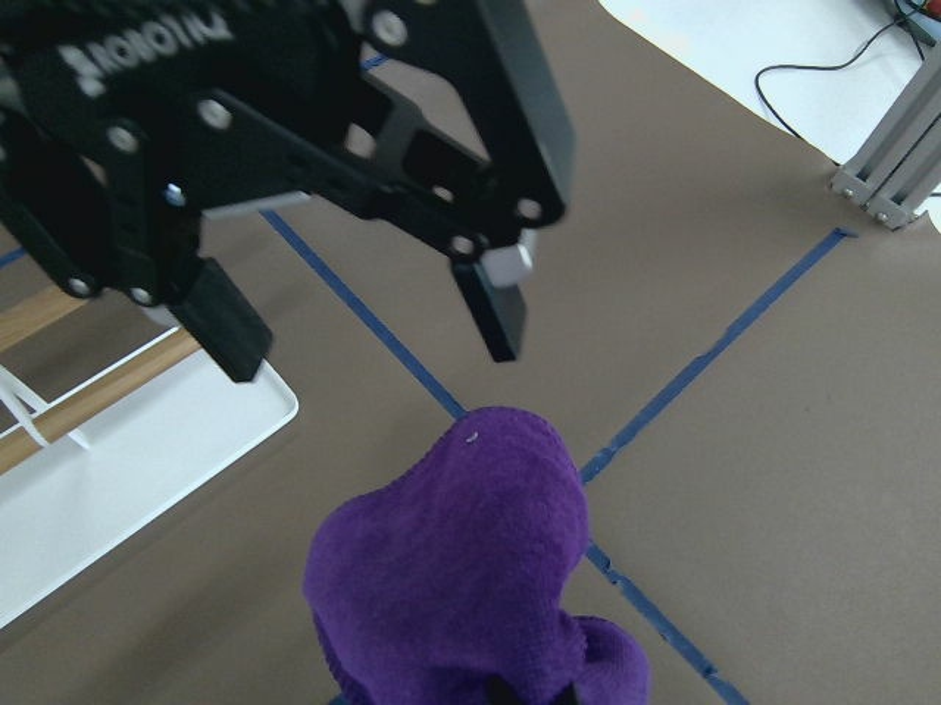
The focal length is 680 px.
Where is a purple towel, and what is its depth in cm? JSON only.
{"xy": [438, 572], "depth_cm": 16.4}
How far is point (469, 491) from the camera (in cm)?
16.7
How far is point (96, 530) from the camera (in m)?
0.416
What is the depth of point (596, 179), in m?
0.574
